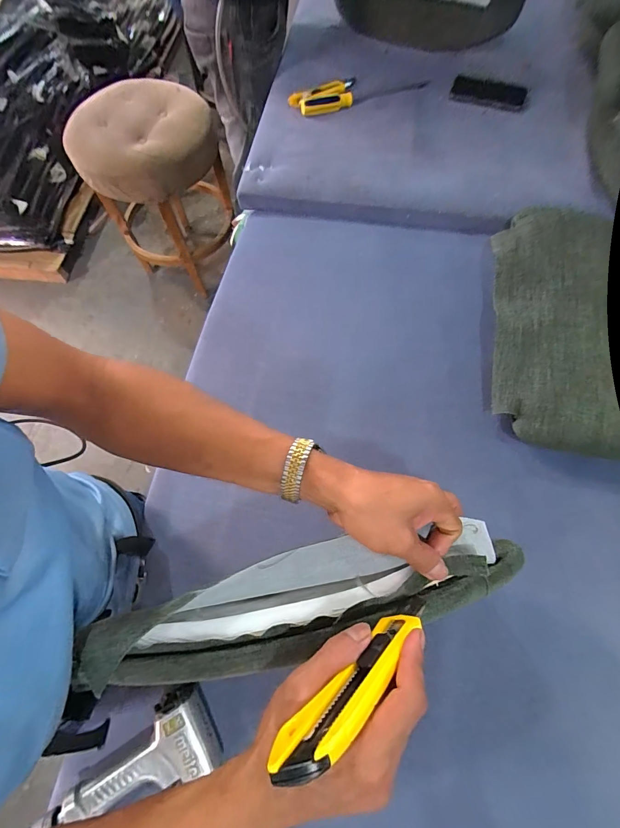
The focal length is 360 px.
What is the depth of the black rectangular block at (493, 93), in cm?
75.4
